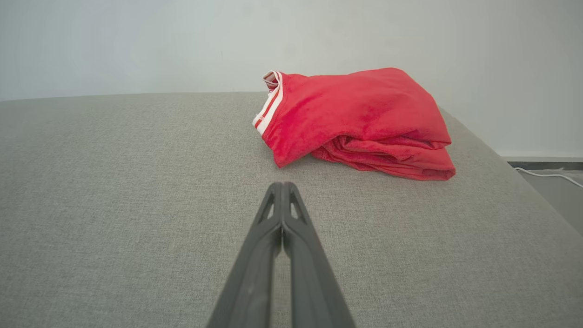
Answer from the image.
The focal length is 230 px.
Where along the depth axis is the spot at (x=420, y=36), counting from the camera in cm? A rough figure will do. 55
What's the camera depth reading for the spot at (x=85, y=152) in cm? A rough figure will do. 26
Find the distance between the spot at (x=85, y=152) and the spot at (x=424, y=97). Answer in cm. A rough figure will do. 41
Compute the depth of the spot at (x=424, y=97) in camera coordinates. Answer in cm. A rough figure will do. 27
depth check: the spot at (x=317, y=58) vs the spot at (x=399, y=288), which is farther spot at (x=317, y=58)
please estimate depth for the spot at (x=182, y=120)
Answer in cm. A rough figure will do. 32
